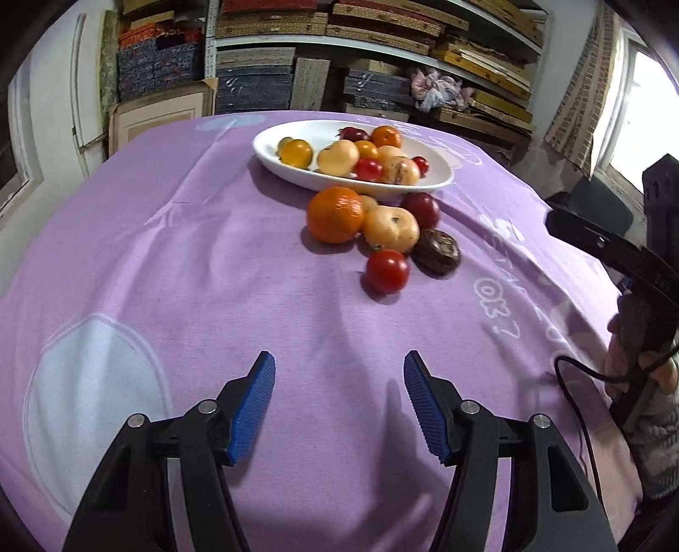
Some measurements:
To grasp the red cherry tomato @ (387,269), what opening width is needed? 2.9cm
